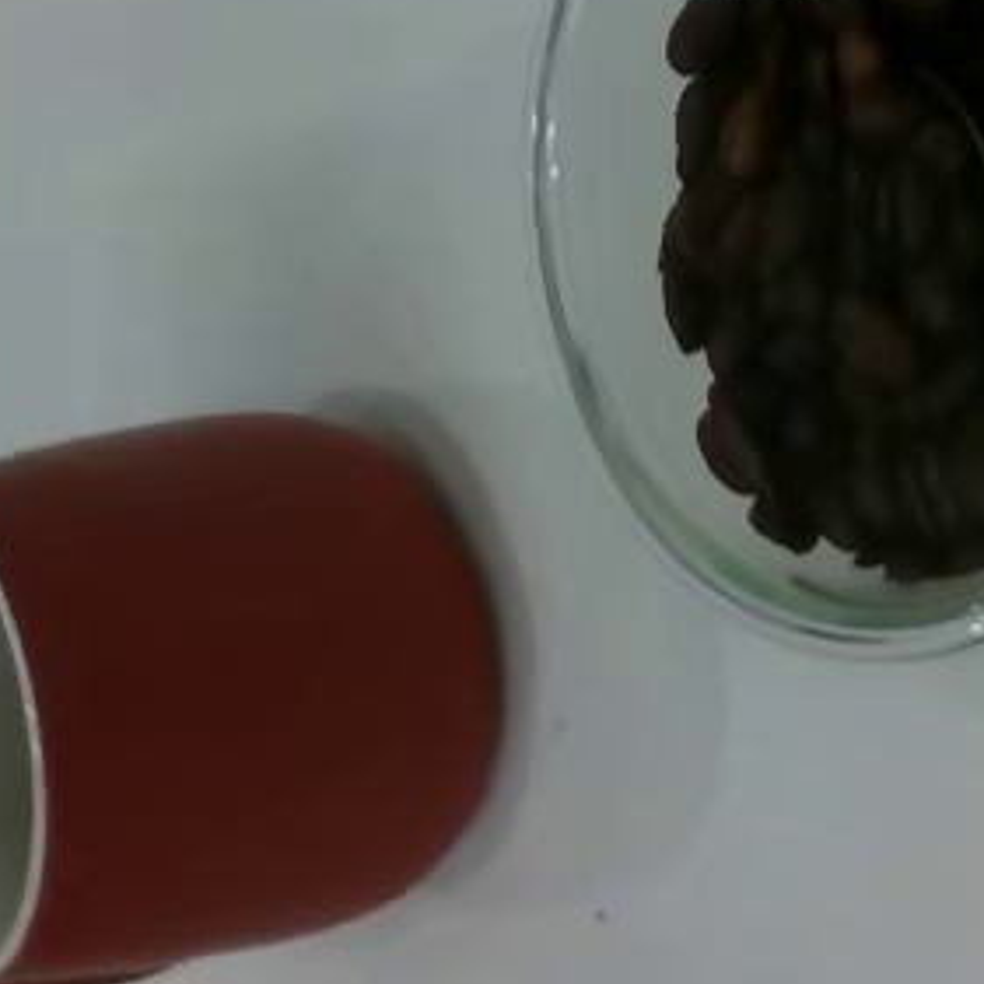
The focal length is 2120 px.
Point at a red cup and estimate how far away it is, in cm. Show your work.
Position in the image: (180, 702)
Edges: (117, 437), (230, 946)
Apparent size = sqrt((230 - 117)^2 + (946 - 437)^2) = 521 px
True size ≈ 8.6 cm
Depth = focal length * true size / apparent size = 2120 * 8.6 / 521 = 35.0 cm
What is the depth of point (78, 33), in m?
0.469
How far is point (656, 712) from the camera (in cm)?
33.6
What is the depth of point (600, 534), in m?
0.343
